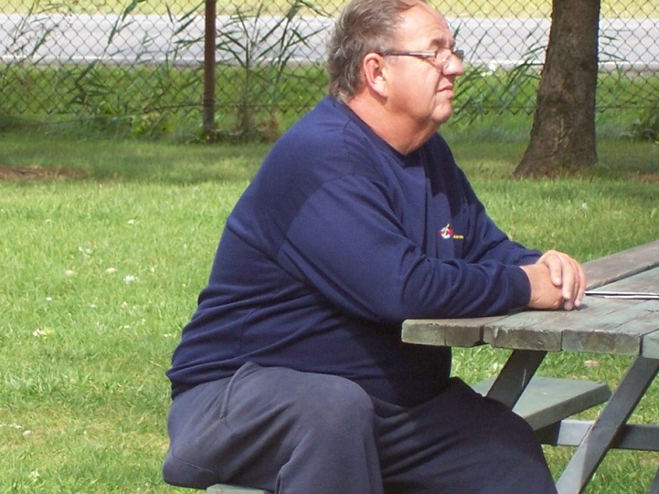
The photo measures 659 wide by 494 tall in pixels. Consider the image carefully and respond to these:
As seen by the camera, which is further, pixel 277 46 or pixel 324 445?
pixel 277 46

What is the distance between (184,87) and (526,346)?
19.0 meters

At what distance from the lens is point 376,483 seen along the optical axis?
536 cm

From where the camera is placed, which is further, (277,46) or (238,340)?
(277,46)

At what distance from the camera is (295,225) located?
558 centimetres

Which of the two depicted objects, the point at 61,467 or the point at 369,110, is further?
the point at 61,467

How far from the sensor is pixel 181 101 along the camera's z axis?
80.1 feet

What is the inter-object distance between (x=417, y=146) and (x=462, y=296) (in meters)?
0.71

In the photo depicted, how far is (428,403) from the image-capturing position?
227 inches

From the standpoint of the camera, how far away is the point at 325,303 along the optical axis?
566cm

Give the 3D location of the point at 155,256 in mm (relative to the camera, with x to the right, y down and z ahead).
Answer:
(-819, 43, 13287)

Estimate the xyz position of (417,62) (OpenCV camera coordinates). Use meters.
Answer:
(0.18, -0.38, 5.87)

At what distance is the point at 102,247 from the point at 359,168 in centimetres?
808

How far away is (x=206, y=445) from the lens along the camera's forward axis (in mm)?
5620

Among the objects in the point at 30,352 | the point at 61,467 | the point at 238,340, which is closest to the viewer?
the point at 238,340

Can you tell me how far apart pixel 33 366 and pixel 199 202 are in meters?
6.11

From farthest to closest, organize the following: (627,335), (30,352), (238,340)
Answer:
(30,352), (238,340), (627,335)

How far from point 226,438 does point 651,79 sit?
24.4m

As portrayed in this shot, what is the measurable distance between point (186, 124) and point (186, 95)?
1.08 m

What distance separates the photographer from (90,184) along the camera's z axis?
1756 centimetres

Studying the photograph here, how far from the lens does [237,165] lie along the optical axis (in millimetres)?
19623

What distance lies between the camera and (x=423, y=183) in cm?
597

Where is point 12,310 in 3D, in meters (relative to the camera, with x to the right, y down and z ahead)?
(-1.28, 0.25, 11.35)
